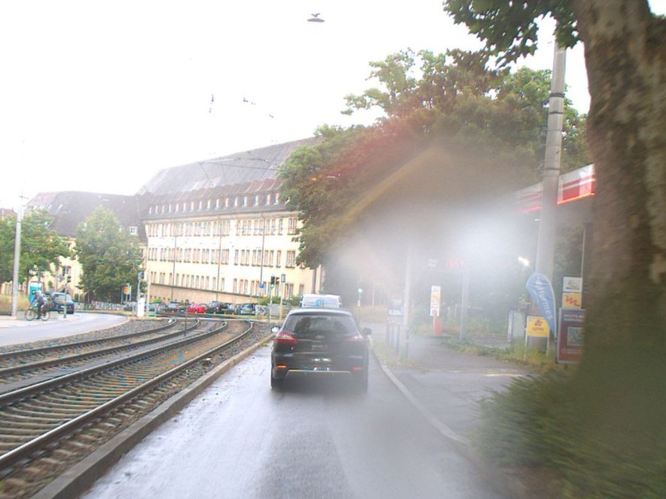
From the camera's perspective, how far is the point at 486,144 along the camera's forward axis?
5598 centimetres

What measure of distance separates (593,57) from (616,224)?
1394mm

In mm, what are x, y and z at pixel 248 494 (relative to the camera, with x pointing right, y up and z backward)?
(-674, -1855, -8632)

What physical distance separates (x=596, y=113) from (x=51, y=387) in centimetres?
1130

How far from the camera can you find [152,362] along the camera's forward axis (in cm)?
2683

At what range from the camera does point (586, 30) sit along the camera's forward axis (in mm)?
9416

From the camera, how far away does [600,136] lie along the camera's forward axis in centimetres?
922

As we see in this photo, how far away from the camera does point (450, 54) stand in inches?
682

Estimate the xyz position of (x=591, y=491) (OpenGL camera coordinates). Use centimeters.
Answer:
(170, -152, -717)

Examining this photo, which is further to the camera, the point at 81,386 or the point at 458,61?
the point at 81,386

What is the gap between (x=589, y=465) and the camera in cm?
729

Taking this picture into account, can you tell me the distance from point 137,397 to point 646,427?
36.4 ft

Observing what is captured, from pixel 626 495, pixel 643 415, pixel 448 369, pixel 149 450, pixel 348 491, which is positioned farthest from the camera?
pixel 448 369

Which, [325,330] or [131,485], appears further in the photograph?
[325,330]

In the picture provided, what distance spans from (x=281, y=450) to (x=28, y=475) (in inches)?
114

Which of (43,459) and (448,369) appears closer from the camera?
(43,459)

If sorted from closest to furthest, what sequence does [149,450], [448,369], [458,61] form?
[149,450] → [458,61] → [448,369]

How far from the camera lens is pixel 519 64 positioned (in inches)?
660

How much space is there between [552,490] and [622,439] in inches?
50.6

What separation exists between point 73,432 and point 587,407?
6542mm

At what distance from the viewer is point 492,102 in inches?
2411

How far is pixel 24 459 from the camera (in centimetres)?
1015

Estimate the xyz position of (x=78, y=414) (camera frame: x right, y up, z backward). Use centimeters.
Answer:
(-354, -218, -1511)
